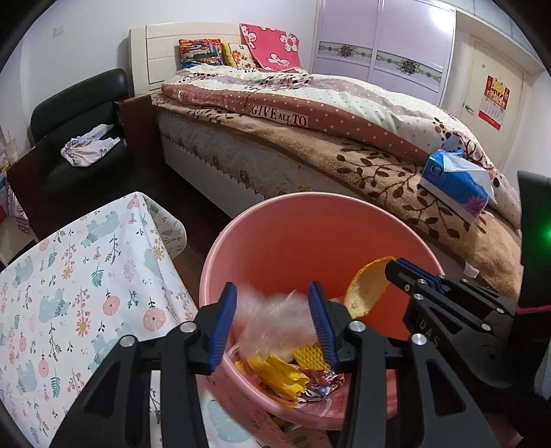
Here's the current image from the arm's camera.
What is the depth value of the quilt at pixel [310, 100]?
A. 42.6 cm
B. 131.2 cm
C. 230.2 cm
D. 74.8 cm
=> A.
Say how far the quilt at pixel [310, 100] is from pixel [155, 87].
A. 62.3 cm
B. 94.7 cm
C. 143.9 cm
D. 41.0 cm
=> C.
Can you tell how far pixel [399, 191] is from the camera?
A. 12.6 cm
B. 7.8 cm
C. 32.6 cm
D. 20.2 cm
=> C.
